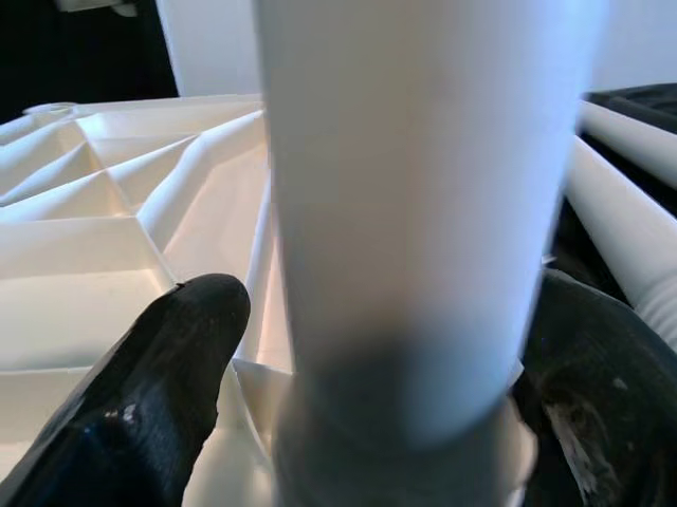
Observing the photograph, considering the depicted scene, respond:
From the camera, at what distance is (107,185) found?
0.250m

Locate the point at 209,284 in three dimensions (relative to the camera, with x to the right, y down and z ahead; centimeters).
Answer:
(-2.7, 0.9, 8.9)

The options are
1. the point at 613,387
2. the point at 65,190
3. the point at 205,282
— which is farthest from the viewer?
the point at 65,190

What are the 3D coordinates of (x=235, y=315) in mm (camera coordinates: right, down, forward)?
(-22, 15, 89)

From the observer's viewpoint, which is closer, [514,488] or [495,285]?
[495,285]

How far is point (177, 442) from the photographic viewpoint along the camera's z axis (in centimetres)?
6.6

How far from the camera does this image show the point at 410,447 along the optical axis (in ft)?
0.243

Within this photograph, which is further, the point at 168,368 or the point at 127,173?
the point at 127,173

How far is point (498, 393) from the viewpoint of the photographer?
0.259ft

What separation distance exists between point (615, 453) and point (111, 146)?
358 millimetres

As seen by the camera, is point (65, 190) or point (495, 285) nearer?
point (495, 285)

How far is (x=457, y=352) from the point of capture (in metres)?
0.070

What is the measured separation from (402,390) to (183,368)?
3.6 cm

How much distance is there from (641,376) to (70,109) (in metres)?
0.502

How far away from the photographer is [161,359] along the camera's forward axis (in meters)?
0.064

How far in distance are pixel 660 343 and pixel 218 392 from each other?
0.249 feet

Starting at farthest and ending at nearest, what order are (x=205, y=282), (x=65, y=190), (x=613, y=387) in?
(x=65, y=190) > (x=205, y=282) > (x=613, y=387)

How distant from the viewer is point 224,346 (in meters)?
0.084

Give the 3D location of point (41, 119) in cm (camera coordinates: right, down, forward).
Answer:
(-29.0, -12.1, 41.2)

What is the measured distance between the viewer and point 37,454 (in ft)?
0.177

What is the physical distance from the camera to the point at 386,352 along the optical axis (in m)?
0.068
